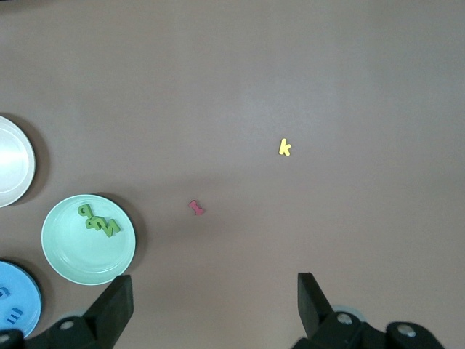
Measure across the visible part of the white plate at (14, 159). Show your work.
Actual size: about 15.1 cm
Edges: (17, 126), (17, 199)
Size in pixels = 199 - 126 = 73 px
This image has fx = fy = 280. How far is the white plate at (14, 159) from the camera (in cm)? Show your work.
Distance from the camera = focal length * actual size / size in pixels = 280 * 15.1 / 73 = 57.9 cm
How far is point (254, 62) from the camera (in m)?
0.580
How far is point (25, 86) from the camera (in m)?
0.582
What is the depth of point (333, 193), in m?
0.610
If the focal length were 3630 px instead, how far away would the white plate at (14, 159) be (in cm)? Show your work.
Distance from the camera = focal length * actual size / size in pixels = 3630 * 15.1 / 73 = 750.9 cm
